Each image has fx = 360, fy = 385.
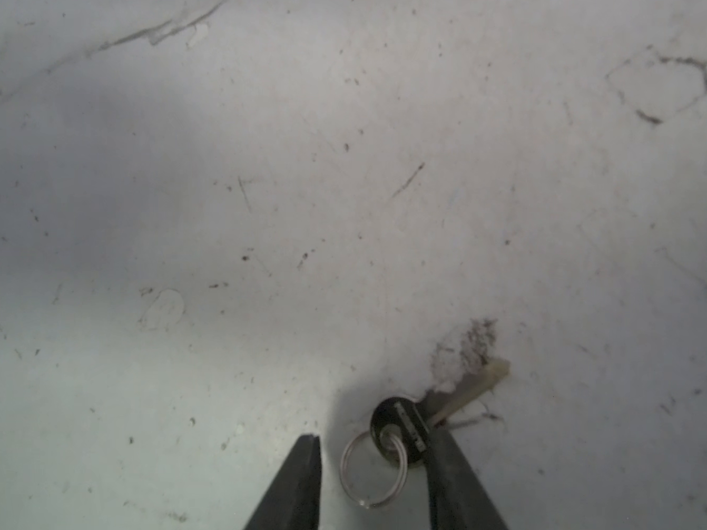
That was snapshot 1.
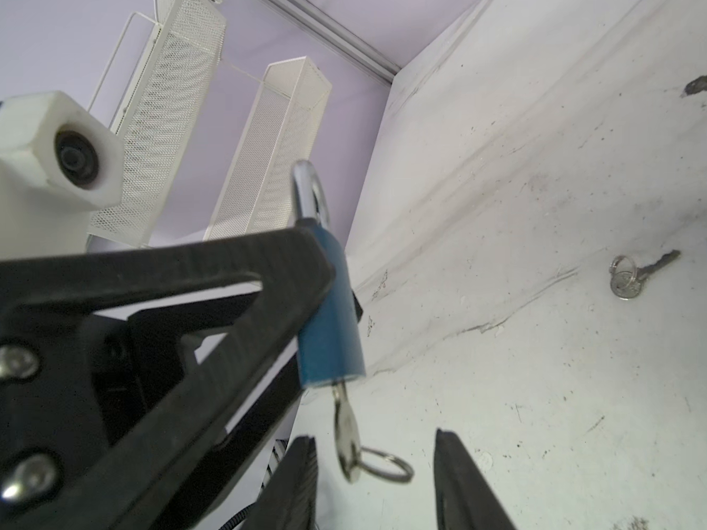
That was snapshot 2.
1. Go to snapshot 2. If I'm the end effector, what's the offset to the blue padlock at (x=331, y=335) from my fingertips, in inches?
0.3 inches to the left, 1.4 inches up and 0.1 inches forward, gripper frame.
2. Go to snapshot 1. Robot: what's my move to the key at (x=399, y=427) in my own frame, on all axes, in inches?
0.4 inches to the right, 0.0 inches up and 0.2 inches forward to get there.
